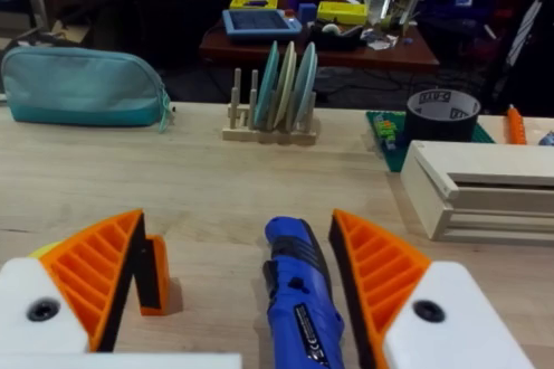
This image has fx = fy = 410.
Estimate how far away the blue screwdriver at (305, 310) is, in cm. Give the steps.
Real size ~ 5.1 cm
Endpoints: (267, 314), (335, 307)
Size in pixels = sqrt((335 - 267)**2 + (314 - 307)**2) = 68 px
Distance from the camera = focal length * real size / size in pixels = 410 * 5.1 / 68 = 30.8 cm
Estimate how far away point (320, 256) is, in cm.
35.4
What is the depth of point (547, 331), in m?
0.334
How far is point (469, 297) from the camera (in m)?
0.126
